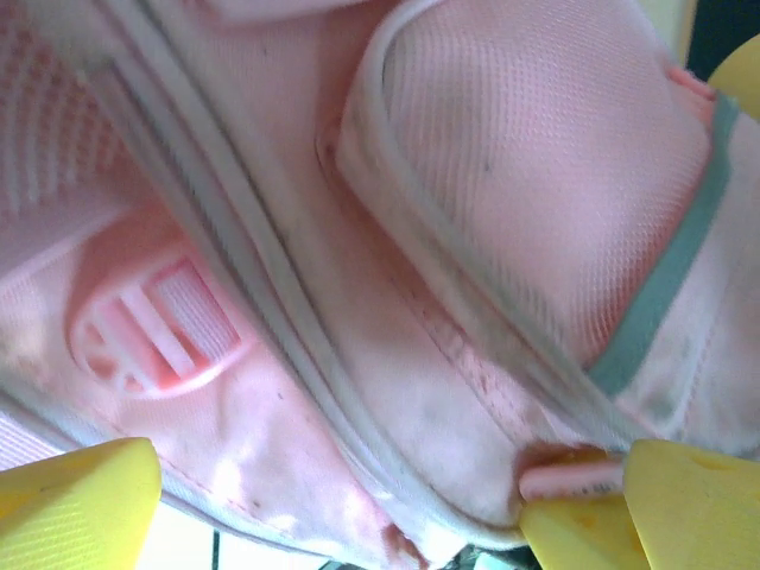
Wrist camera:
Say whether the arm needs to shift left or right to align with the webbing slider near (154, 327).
Left.
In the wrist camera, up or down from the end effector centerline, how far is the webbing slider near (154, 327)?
1.9cm up.
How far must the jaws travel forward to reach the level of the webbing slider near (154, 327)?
1.9cm.
